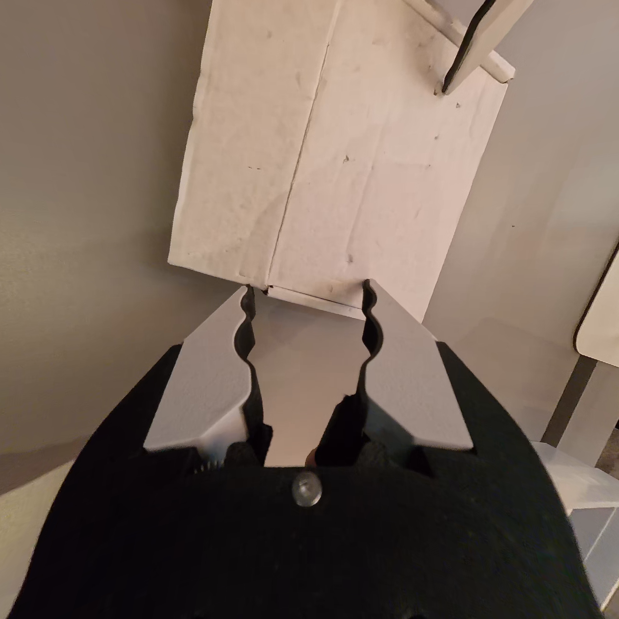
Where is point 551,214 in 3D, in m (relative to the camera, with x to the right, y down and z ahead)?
(0.239, -0.094, 0.257)

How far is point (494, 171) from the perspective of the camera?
0.223 metres

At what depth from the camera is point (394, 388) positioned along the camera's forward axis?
75mm

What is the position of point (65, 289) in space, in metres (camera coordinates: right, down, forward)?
(-0.139, -0.011, 0.148)

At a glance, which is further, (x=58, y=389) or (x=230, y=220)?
(x=58, y=389)

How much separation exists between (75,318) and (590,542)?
1.835 feet

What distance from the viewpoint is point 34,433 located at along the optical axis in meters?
0.160

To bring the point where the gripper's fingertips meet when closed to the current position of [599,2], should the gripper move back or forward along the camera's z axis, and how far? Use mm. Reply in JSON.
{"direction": "forward", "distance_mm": 62}

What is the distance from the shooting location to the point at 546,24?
0.204 m

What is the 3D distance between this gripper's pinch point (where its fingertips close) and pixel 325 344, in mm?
75

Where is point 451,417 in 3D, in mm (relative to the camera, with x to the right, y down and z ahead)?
(37, 28, 67)

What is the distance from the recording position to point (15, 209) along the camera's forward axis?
13.3 centimetres

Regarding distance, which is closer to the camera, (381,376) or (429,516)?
(429,516)

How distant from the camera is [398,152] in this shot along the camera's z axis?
13.8 centimetres

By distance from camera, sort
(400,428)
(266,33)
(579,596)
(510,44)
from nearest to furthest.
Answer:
(579,596), (400,428), (266,33), (510,44)

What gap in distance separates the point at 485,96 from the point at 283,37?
115 mm

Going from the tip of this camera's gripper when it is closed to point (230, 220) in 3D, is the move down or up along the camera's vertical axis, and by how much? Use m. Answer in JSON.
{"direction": "up", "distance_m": 0.028}

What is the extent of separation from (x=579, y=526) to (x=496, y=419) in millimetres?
445

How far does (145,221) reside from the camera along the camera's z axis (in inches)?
6.01

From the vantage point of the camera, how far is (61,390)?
160mm

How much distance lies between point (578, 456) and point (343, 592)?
58.4 cm

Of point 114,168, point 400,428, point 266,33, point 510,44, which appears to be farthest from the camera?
point 510,44

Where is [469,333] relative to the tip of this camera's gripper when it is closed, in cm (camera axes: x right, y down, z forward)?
(16.1, 3.9, 11.0)

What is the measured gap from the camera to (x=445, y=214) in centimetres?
15.7

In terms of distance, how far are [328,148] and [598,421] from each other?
1.866 feet

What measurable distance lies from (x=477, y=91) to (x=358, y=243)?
10.7cm

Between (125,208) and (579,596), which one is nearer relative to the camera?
(579,596)
